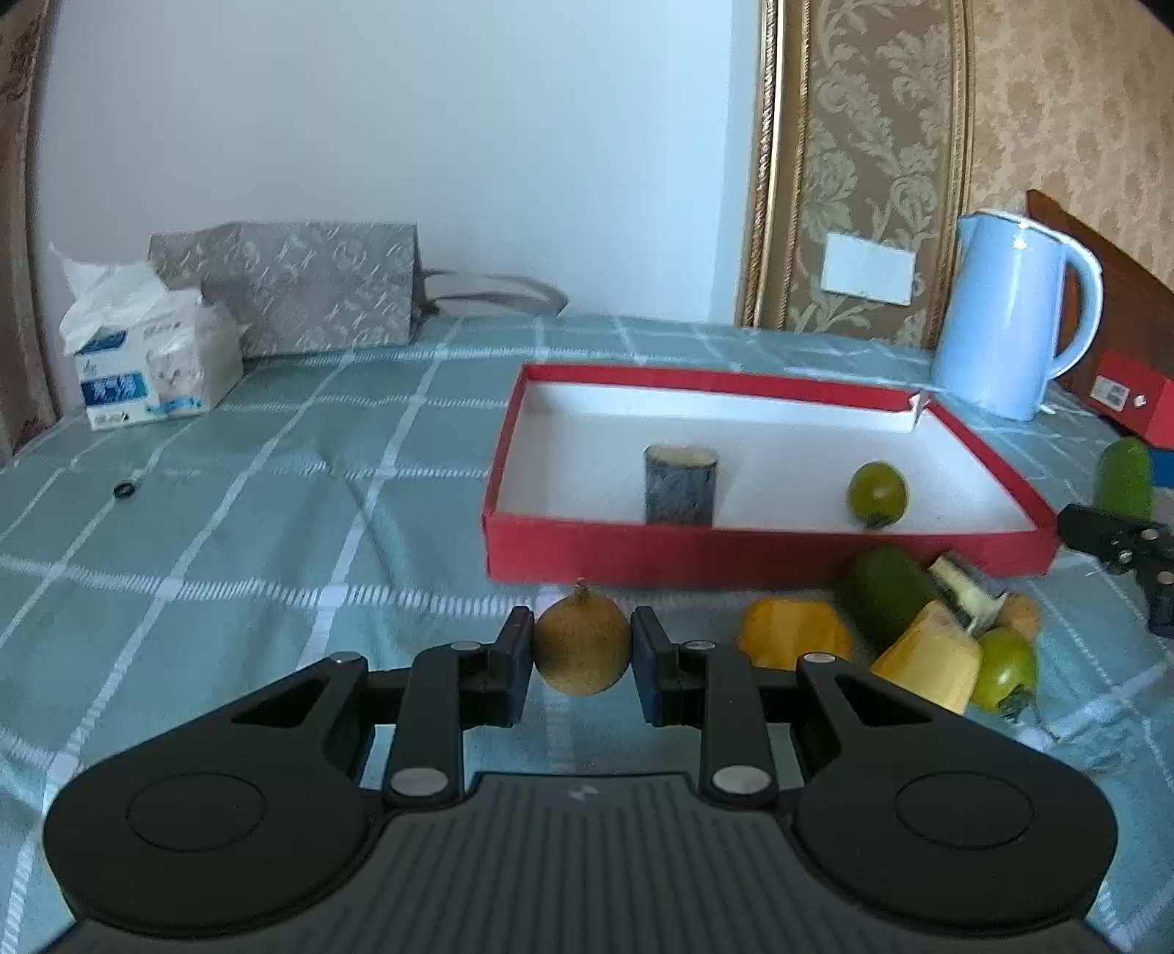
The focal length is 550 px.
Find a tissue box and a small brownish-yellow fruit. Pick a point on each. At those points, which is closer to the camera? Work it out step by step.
Tissue box: pixel (173, 365), depth ≈ 32.4 cm
Small brownish-yellow fruit: pixel (585, 634), depth ≈ 13.3 cm
Depths: 13.3 < 32.4
Closer: small brownish-yellow fruit
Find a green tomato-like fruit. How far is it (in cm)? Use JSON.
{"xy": [878, 494], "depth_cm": 26.1}
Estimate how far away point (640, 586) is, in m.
0.223
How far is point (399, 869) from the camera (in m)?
0.045
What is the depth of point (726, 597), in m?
0.224
